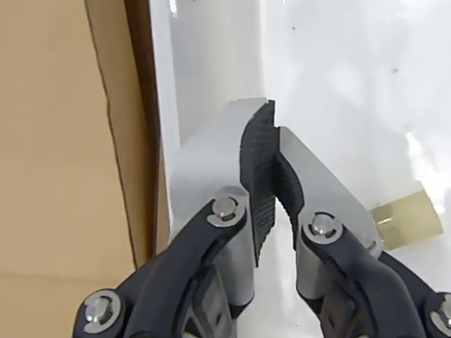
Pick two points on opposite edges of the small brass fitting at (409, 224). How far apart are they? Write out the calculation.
Real size ≈ 2.6 cm
Endpoints: (399, 199), (416, 242)
Size in the image = √((416 − 399)² + (242 − 199)²) = 46 px
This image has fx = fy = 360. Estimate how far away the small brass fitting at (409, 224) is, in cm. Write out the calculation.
Distance = focal length × real size ÷ size in the image = 360 × 2.6 ÷ 46 = 20.3 cm
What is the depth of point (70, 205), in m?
0.231
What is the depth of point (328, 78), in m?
0.220
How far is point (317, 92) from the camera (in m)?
0.223
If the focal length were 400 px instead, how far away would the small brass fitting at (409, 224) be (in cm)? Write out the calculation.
Distance = focal length × real size ÷ size in the image = 400 × 2.6 ÷ 46 = 22.6 cm
